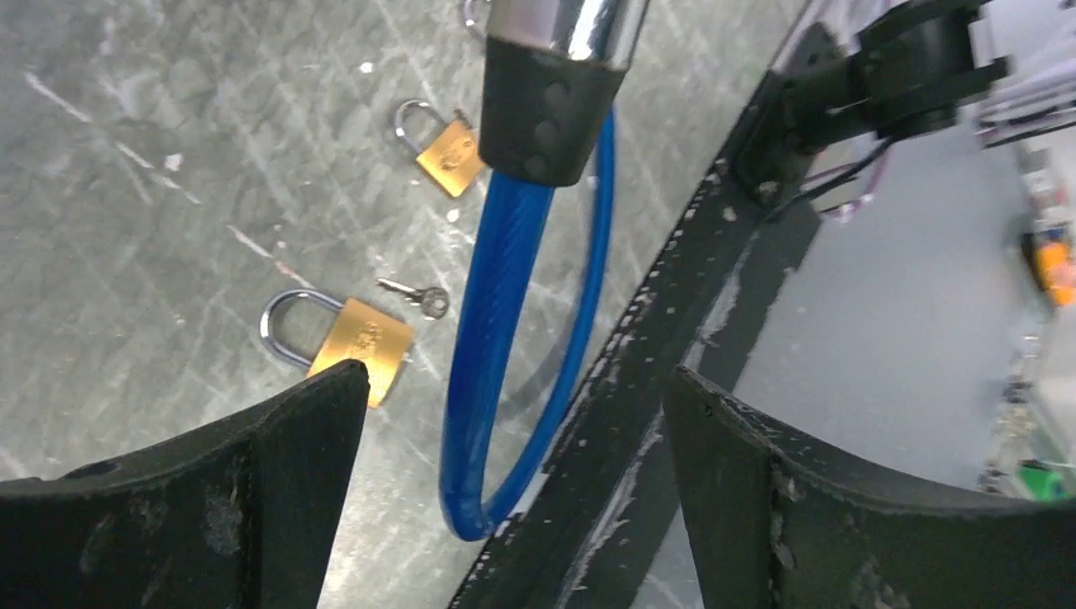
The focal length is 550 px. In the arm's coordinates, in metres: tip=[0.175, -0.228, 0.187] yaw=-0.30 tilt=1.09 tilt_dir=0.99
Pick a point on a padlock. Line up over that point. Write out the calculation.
Padlock: pixel (368, 336)
Going straight down, the gripper lands at: (381, 374)
Gap right in the picture: about -0.007 m
Gap up in the picture: about 0.020 m
Picture right, in the arm's axes = (cos(yaw), sin(yaw)) = (cos(-0.30), sin(-0.30)) = (0.955, -0.296)
Picture up, in the arm's axes = (-sin(yaw), cos(yaw)) = (0.296, 0.955)
Move = gap right * picture right + gap up * picture up = -0.007 * (0.955, -0.296) + 0.020 * (0.296, 0.955) = (-0.001, 0.021) m
New position = tip + move = (0.175, -0.228) + (-0.001, 0.021) = (0.174, -0.207) m
Length of the move = sqrt((-0.001)^2 + 0.021^2) = 0.021 m
Already lined up (within 0.02 m)? 0.021 >= 0.02, so no
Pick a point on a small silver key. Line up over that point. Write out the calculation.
Small silver key: pixel (428, 298)
Going straight down, the gripper lands at: (381, 374)
Gap right in the picture: about 0.028 m
Gap up in the picture: about 0.044 m
Picture right, in the arm's axes = (cos(yaw), sin(yaw)) = (cos(-0.30), sin(-0.30)) = (0.955, -0.296)
Picture up, in the arm's axes = (-sin(yaw), cos(yaw)) = (0.296, 0.955)
Move = gap right * picture right + gap up * picture up = 0.028 * (0.955, -0.296) + 0.044 * (0.296, 0.955) = (0.040, 0.034) m
New position = tip + move = (0.175, -0.228) + (0.040, 0.034) = (0.215, -0.194) m
Length of the move = sqrt(0.040^2 + 0.034^2) = 0.052 m
Already lined up (within 0.02 m)? 0.052 >= 0.02, so no
